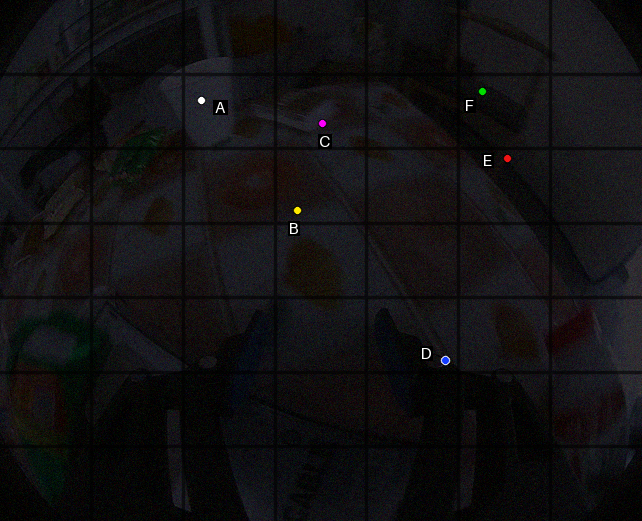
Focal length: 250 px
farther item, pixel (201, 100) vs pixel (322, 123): pixel (322, 123)
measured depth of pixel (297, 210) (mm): 173
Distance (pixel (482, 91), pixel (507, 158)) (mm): 643
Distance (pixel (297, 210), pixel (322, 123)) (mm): 128
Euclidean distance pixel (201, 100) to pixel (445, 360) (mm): 260
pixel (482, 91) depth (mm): 543
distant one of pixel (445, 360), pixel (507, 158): pixel (507, 158)
